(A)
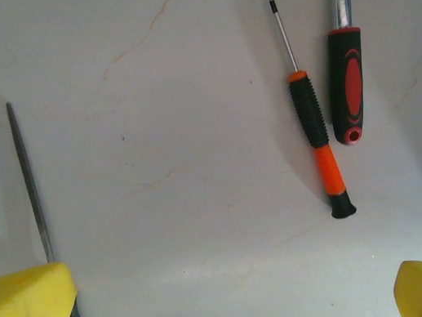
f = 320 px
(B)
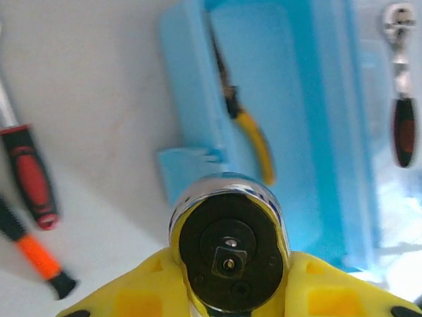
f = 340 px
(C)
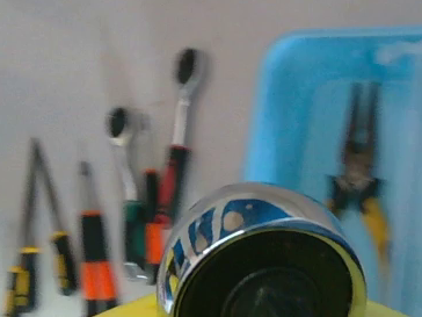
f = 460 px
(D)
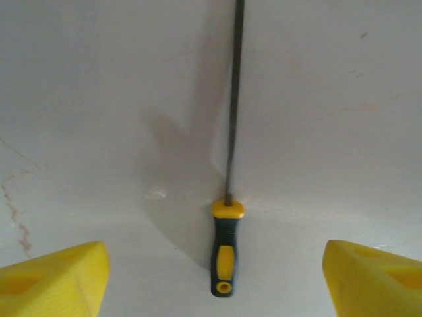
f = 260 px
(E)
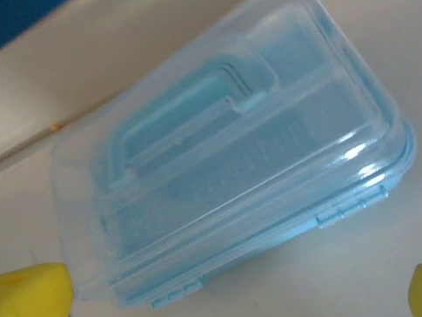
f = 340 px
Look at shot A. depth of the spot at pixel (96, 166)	18.7 cm.
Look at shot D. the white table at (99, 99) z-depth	12.6 cm.
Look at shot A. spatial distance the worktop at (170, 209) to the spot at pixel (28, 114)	9.5 cm.
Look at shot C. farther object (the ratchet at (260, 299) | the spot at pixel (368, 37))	The spot at pixel (368, 37).
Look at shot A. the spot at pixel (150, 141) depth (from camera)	18.8 cm.
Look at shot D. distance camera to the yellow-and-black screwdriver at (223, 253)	14.2 cm.
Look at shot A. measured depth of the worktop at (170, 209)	19.7 cm.
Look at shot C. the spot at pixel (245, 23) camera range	36.8 cm.
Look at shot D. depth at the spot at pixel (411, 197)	14.4 cm.
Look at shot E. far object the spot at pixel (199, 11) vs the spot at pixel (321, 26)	The spot at pixel (199, 11).
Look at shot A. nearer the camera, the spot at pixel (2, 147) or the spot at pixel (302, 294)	The spot at pixel (2, 147).
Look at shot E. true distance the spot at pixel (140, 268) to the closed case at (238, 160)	11.4 cm.
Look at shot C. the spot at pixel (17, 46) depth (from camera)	54.6 cm.
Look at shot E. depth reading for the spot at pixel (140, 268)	26.7 cm.
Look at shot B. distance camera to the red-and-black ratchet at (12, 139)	20.2 cm.
